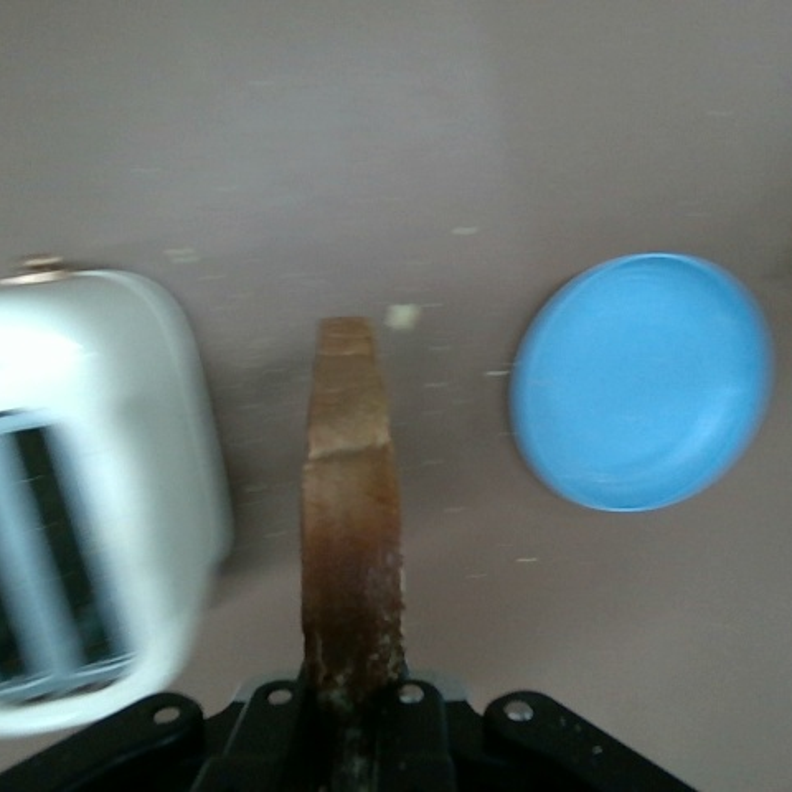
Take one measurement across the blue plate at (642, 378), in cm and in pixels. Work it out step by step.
Real span ≈ 19.9 cm
Opposite edges: (641, 254), (641, 509)
Span in the image = 509 - 254 = 255 px
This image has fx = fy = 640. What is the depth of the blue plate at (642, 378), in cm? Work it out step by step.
Distance = focal length * real span / span in the image = 640 * 19.9 / 255 = 49.9 cm
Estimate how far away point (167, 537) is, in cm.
33.1
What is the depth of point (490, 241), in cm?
45.9
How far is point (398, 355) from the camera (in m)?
0.470
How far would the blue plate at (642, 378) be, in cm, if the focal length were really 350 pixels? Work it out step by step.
Distance = focal length * real span / span in the image = 350 * 19.9 / 255 = 27.3 cm
